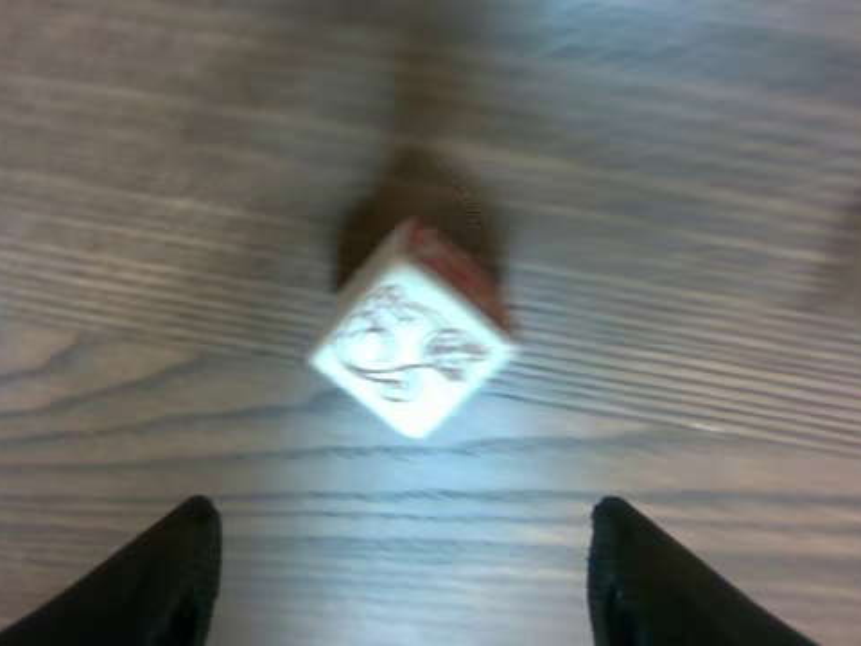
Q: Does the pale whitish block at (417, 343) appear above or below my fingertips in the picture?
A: Above
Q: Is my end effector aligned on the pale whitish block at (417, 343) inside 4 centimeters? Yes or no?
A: Yes
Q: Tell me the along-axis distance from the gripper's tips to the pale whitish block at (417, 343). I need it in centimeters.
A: Around 3.0 centimeters
